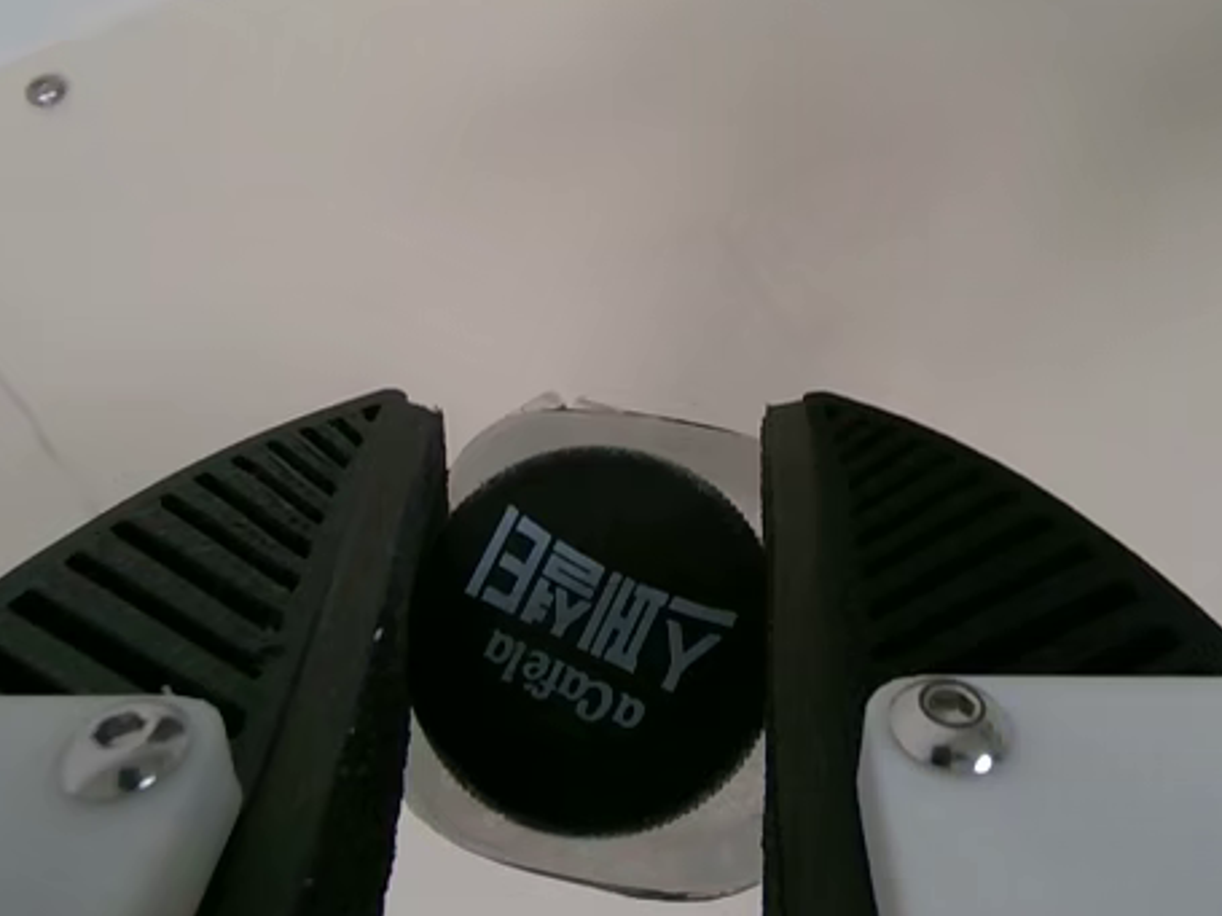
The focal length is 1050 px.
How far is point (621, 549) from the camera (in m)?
0.107
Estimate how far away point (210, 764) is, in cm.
6.7
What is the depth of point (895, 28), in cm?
41.9
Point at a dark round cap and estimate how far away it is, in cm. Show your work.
Pixel: (589, 594)
Edges: (586, 449), (586, 834)
Apparent size = 834 - 449 = 385 px
Real size ≈ 3.8 cm
Distance from the camera = focal length * real size / apparent size = 1050 * 3.8 / 385 = 10.4 cm
